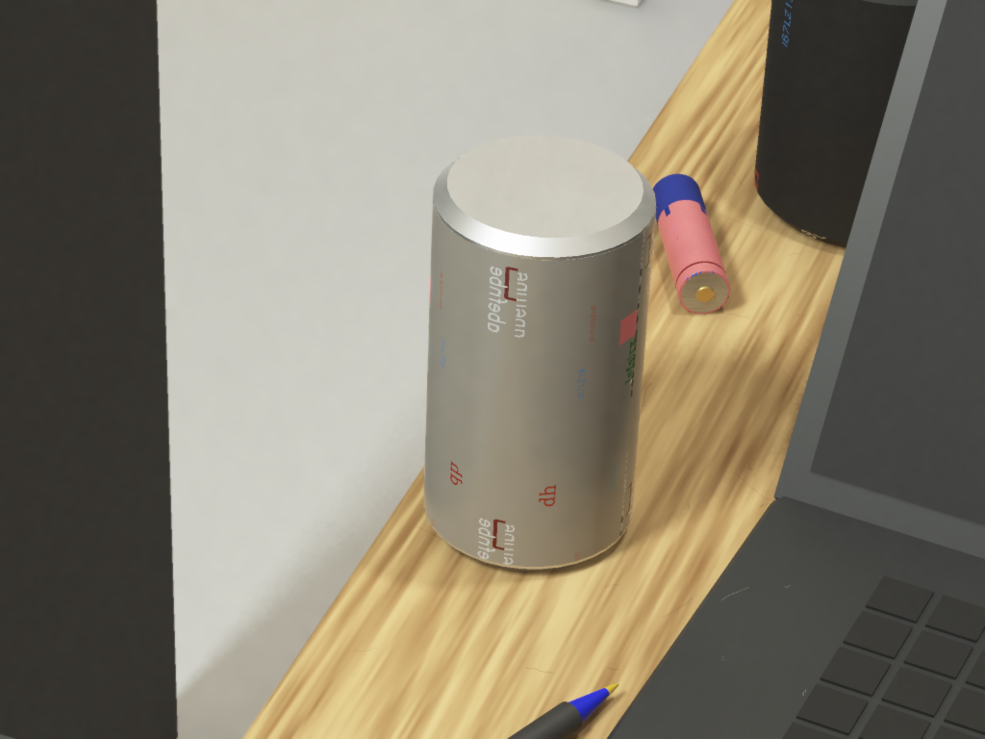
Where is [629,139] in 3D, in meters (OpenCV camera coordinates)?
(0.105, -0.177, 2.374)

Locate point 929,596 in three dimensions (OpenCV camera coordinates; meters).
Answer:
(0.132, 0.068, 0.931)

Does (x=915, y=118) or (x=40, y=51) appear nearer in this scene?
(x=915, y=118)

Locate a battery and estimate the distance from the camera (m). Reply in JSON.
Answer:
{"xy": [690, 244], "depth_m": 1.080}

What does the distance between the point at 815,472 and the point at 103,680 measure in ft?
2.531

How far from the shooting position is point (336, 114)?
7.832 ft

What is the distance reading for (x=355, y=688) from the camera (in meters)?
0.906

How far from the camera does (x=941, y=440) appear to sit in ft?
3.130

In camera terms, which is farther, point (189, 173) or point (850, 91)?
point (189, 173)

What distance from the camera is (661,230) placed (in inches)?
43.37

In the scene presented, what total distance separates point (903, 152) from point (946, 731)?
0.189m

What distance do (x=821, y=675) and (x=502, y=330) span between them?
137 mm

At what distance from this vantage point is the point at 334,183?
90.71 inches

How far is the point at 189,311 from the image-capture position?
2157 millimetres

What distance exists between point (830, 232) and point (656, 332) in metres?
0.085

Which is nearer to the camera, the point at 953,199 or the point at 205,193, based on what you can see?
the point at 953,199

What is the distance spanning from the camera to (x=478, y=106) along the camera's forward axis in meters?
2.406

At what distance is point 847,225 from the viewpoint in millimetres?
1103
